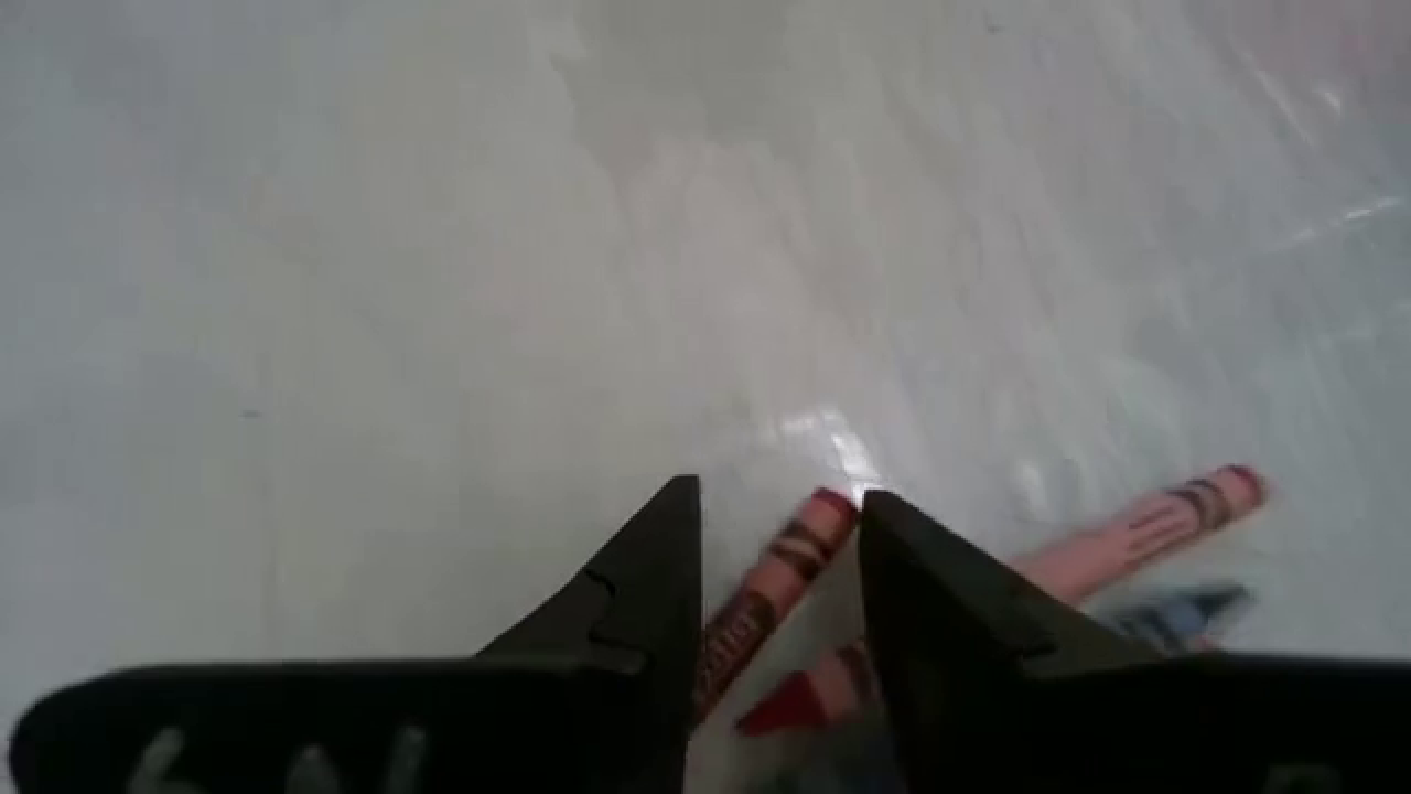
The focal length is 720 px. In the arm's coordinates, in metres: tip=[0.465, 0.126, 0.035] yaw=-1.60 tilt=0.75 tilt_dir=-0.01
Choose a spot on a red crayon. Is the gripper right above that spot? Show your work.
Red crayon: at (761, 594)
Going straight down, the gripper lands at: (782, 521)
Error right in the picture ≈ -0.004 m
Error up in the picture ≈ -0.011 m
Picture right, in the arm's axes = (cos(yaw), sin(yaw)) = (cos(-1.60), sin(-1.60)) = (-0.029, -1.000)
Picture up, in the arm's axes = (-sin(yaw), cos(yaw)) = (1.000, -0.029)
Move = error right × picture right + error up × picture up = -0.004 × (-0.029, -1.000) + (-0.011) × (1.000, -0.029) = (-0.011, 0.004) m
Target = tip + move = (0.465, 0.126) + (-0.011, 0.004) = (0.454, 0.130) m
Distance to move = √((-0.011)² + 0.004²) = 0.012 m
Lined up (within 0.02 m)? 0.012 < 0.02, so yes
